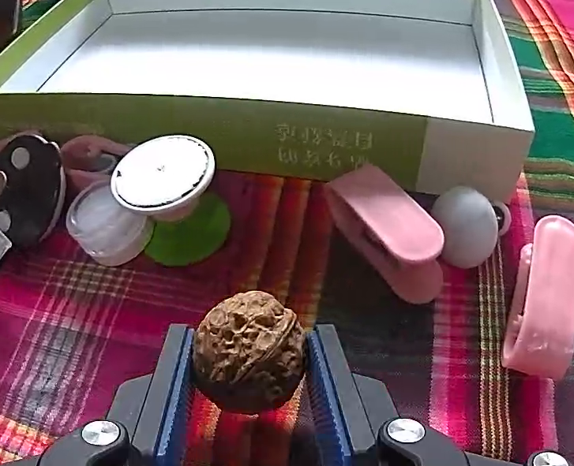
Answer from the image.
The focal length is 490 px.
Prompt: Could you estimate how far pixel [539, 215] is from the camera? Answer in a sentence.
Response: The range from the camera to pixel [539, 215] is 0.166 m.

Prompt: Could you estimate how far pixel [324, 134] is from the camera? Answer in a sentence.
Response: The range from the camera to pixel [324, 134] is 0.164 m.

Prompt: Could you estimate how far pixel [370, 265] is from the camera? Answer in a sentence.
Response: The range from the camera to pixel [370, 265] is 0.158 m.

Prompt: Could you estimate how far pixel [129, 39] is from the camera? Answer in a sentence.
Response: The range from the camera to pixel [129, 39] is 0.268 m.

Prompt: Could you estimate how far pixel [28, 434] is from the camera? Answer in a sentence.
Response: The range from the camera to pixel [28, 434] is 0.124 m.

Prompt: Could you estimate how far pixel [241, 184] is from the camera? Answer in a sentence.
Response: The range from the camera to pixel [241, 184] is 0.184 m.

Prompt: depth of pixel [429, 367]
Answer in a sentence.
Response: In camera coordinates, pixel [429, 367] has a depth of 0.134 m.

Prompt: What's the length of the vector from pixel [324, 134] to pixel [539, 215]? Answer in a sentence.
Response: Measured point to point, pixel [324, 134] and pixel [539, 215] are 0.087 m apart.

